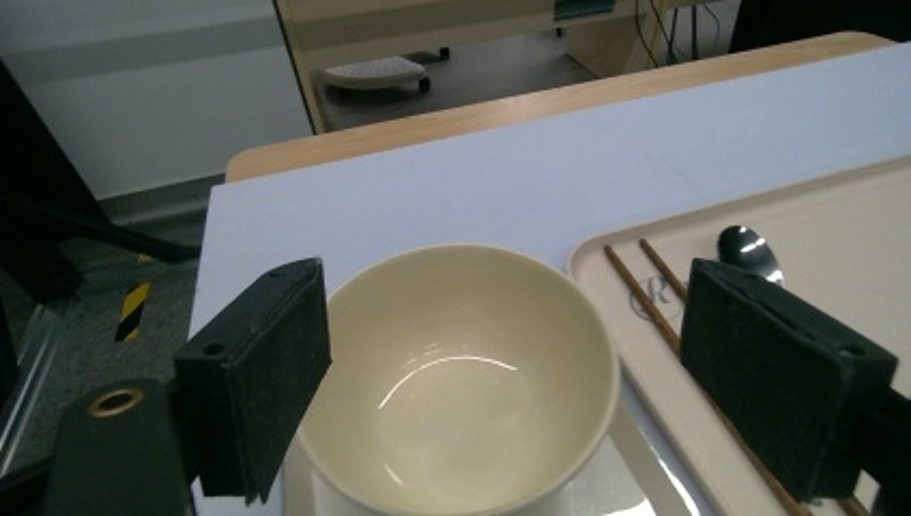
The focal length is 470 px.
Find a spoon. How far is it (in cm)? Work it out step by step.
Pixel: (744, 252)
Endpoints: (721, 239), (776, 261)
Span in the image = √((776 - 721)² + (261 - 239)²) = 59 px
Actual span ≈ 3.2 cm
Depth = focal length × actual span / span in the image = 470 × 3.2 / 59 = 25.5 cm
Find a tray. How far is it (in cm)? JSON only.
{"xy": [830, 220], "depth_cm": 31.2}
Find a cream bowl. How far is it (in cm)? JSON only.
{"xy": [456, 420], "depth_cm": 22.2}
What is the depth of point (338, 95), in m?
1.88
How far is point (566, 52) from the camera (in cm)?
205.0
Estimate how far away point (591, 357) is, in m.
0.18
